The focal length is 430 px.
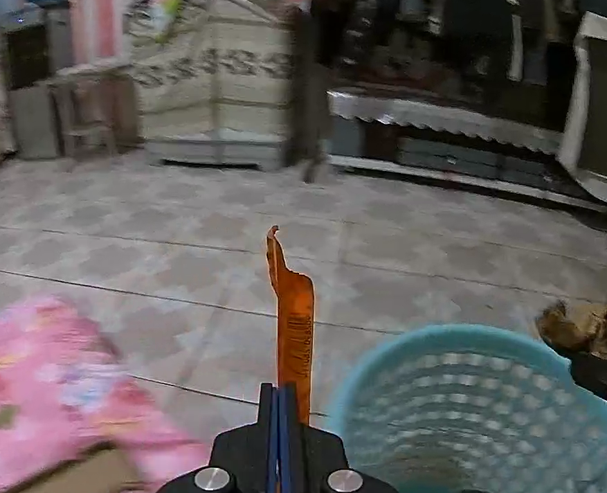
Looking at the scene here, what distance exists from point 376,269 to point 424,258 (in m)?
0.196

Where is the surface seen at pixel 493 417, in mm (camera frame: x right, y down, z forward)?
(187, 160, 363)

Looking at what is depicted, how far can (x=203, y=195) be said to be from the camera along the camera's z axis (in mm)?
1803

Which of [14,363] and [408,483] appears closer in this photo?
[14,363]

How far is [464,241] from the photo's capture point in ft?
5.112

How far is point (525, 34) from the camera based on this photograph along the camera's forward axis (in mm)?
1470

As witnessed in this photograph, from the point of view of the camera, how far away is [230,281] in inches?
49.69

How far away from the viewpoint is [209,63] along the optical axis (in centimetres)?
181.7

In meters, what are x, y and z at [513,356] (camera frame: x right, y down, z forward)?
(0.188, 0.093, 0.337)

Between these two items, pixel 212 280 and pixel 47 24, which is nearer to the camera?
pixel 212 280

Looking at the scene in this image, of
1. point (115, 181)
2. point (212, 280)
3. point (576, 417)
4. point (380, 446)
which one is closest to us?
point (576, 417)

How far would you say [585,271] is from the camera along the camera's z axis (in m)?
1.437

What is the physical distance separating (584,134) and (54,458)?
200.4 centimetres

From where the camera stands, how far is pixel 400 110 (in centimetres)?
188.5

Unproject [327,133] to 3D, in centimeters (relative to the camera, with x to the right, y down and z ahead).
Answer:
(12.6, -57.3, 212.9)

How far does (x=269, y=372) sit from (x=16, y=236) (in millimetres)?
1268

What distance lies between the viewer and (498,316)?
117.1 centimetres

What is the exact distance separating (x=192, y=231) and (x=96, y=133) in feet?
4.277

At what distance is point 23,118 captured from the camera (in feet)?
7.410

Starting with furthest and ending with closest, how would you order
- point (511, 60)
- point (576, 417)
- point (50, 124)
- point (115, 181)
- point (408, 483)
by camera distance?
point (50, 124) → point (115, 181) → point (511, 60) → point (408, 483) → point (576, 417)

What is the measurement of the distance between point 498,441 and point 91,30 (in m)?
2.887

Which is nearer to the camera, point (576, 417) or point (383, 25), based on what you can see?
point (576, 417)

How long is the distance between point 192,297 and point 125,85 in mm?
1714
